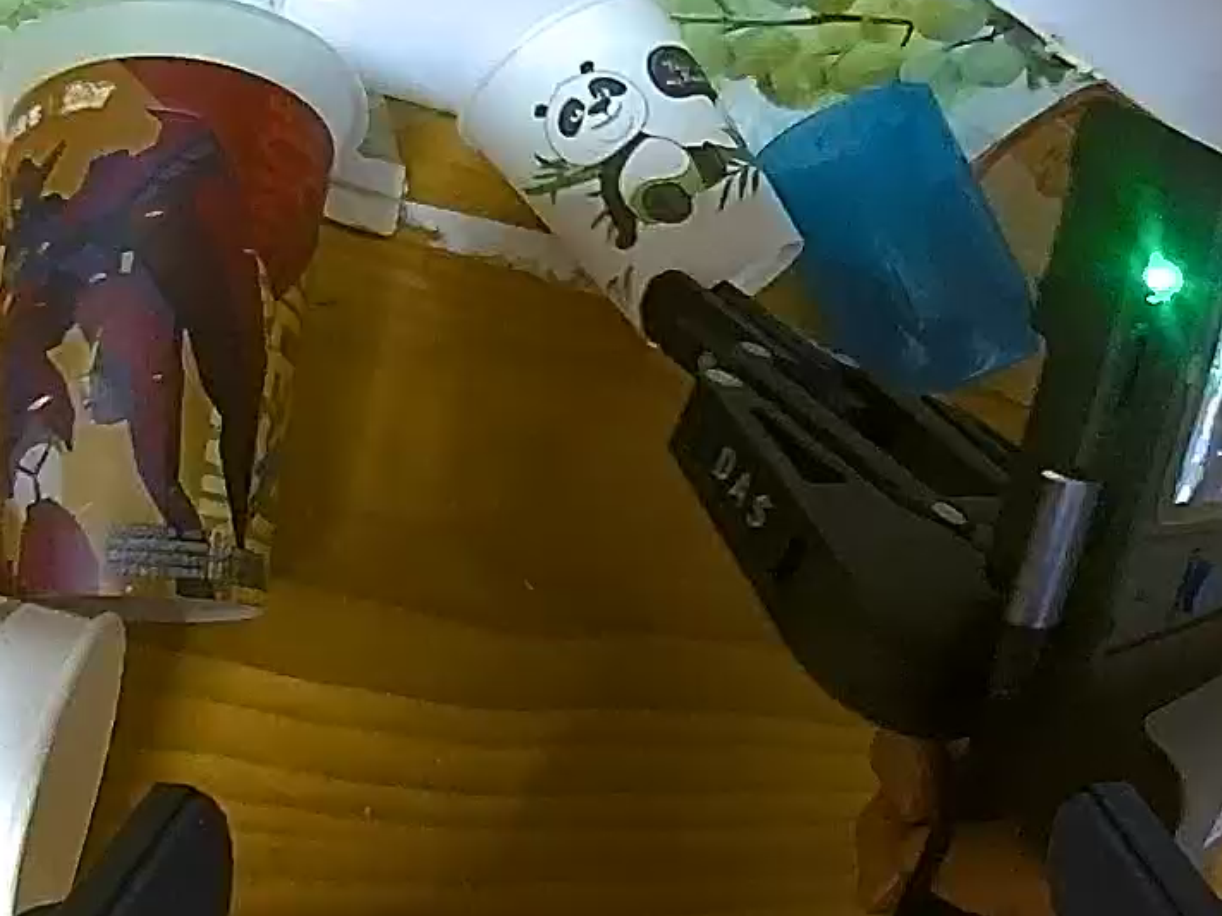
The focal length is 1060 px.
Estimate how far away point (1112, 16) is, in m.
0.32
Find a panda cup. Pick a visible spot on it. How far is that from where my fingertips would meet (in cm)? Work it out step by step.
Where the fingertips would meet: at (627, 777), depth ≈ 13.1 cm
Panda cup: at (602, 116), depth ≈ 27.5 cm
Ahead = object depth - fingertip depth = 27.5 - 13.1 = 14.4 cm
Right of the fingertips ≈ -0.7 cm
Down from the fingertips ≈ -14.0 cm
Distance = √(ahead² + right² + down²) = √(14.4² + (-0.7)² + (-14.0)²) = 20.1 cm
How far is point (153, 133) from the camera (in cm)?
17.5
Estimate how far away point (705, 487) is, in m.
0.19
